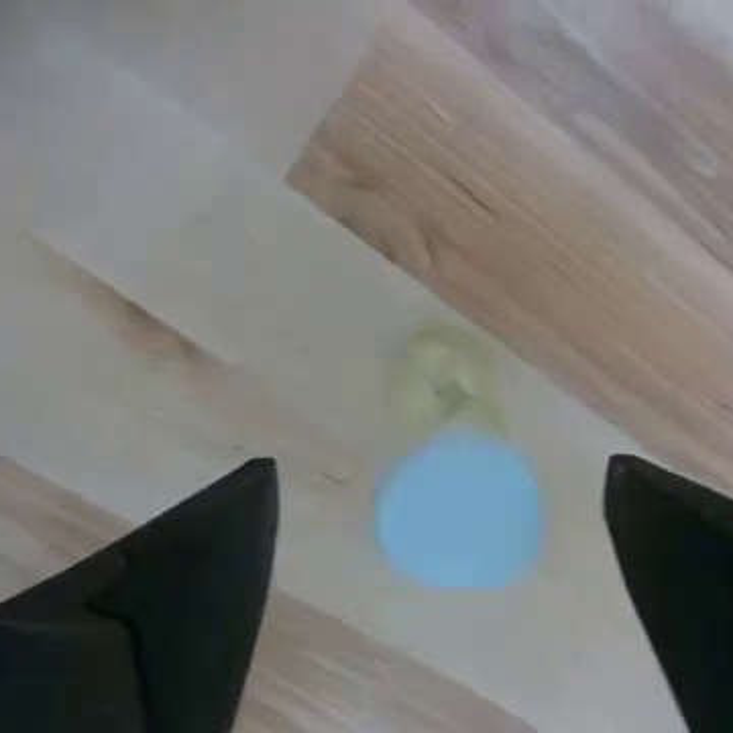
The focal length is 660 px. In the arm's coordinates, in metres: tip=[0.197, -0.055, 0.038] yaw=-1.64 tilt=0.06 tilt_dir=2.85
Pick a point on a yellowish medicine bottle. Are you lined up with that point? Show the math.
Yellowish medicine bottle: pixel (461, 508)
Going straight down, the gripper lands at: (441, 488)
Error right in the picture ≈ 0.003 m
Error up in the picture ≈ 0.003 m
Picture right, in the arm's axes = (cos(yaw), sin(yaw)) = (cos(-1.64), sin(-1.64)) = (-0.069, -0.998)
Picture up, in the arm's axes = (-sin(yaw), cos(yaw)) = (0.998, -0.069)
Move = error right × picture right + error up × picture up = 0.003 × (-0.069, -0.998) + 0.003 × (0.998, -0.069) = (0.003, -0.003) m
Goal = tip + move = (0.197, -0.055) + (0.003, -0.003) = (0.200, -0.058) m
Distance to move = √(0.003² + (-0.003)²) = 0.004 m
Lined up (within 0.02 m)? 0.004 < 0.02, so yes
